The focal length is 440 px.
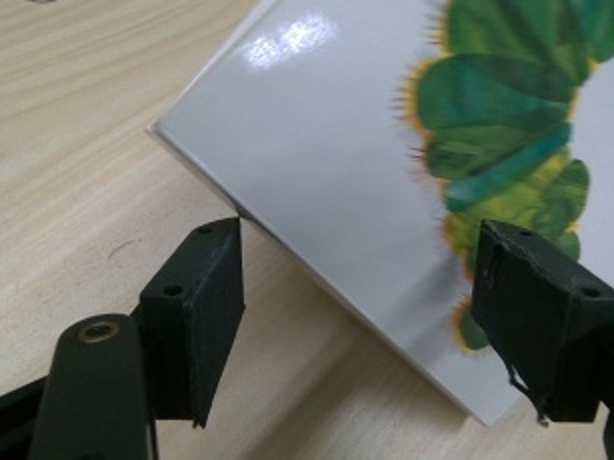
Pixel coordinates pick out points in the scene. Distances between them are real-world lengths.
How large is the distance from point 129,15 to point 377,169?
6.80 inches

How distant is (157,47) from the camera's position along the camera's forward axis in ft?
0.664

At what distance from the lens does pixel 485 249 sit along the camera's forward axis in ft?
0.312

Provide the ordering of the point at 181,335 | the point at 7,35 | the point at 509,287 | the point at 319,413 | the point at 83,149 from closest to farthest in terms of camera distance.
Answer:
the point at 181,335 < the point at 509,287 < the point at 319,413 < the point at 83,149 < the point at 7,35

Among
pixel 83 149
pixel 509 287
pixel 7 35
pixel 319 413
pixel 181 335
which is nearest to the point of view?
pixel 181 335

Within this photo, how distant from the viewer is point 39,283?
14.3cm

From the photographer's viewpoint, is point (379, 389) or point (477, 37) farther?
point (379, 389)

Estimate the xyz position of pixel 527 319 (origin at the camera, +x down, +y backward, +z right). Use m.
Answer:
(0.017, -0.079, 0.041)

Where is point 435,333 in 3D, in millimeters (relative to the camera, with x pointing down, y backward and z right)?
(27, -114, 34)

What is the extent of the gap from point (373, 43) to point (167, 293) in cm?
6.8

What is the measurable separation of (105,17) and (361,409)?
204 mm

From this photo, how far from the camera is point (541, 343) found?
0.075 metres

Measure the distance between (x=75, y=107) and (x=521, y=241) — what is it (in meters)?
0.173

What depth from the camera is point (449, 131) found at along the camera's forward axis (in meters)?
0.102

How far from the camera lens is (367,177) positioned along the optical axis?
3.93 inches

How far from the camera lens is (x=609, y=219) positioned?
0.437 feet

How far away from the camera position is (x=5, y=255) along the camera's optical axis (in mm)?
145

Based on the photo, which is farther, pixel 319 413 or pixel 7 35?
pixel 7 35

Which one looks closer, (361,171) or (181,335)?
(181,335)

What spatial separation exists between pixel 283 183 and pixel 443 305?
54 mm

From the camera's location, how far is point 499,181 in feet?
0.362

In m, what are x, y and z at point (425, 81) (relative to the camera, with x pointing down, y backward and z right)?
(-0.034, -0.098, 0.027)
